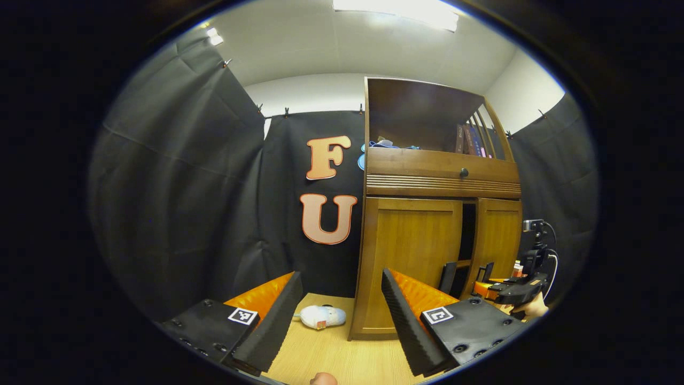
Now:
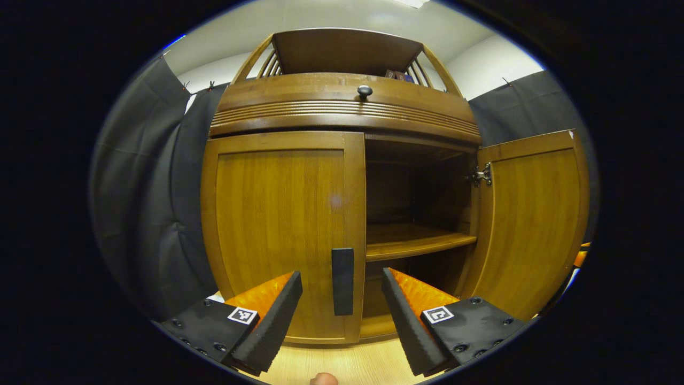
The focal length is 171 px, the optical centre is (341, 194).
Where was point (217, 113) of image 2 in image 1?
[368, 173]
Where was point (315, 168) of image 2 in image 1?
[439, 221]
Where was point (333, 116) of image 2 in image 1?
[447, 190]
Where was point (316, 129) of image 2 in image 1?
[439, 198]
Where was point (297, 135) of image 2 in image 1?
[431, 201]
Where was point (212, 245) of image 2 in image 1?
[365, 267]
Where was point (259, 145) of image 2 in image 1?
[409, 205]
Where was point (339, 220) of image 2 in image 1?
[447, 249]
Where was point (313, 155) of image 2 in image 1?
[439, 213]
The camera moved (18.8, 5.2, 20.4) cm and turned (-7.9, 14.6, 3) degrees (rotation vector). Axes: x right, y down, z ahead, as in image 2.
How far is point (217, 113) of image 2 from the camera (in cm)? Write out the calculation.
In image 1: (368, 173)
Lens distortion: too large to triangulate
Depth by eye ~ 22.5 cm
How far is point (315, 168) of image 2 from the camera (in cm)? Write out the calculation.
In image 1: (439, 221)
Lens distortion: too large to triangulate
Depth by eye ~ 24.2 cm
